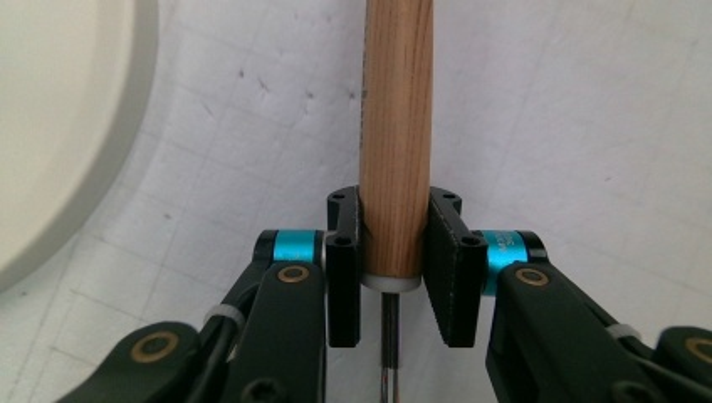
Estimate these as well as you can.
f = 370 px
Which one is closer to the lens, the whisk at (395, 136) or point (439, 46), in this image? The whisk at (395, 136)
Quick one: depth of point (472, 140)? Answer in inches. 4.9 inches
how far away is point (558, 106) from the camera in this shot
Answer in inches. 5.0 inches
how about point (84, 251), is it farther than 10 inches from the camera No
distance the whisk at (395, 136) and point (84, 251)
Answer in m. 0.114 meters
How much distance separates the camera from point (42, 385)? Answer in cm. 12.1 centimeters
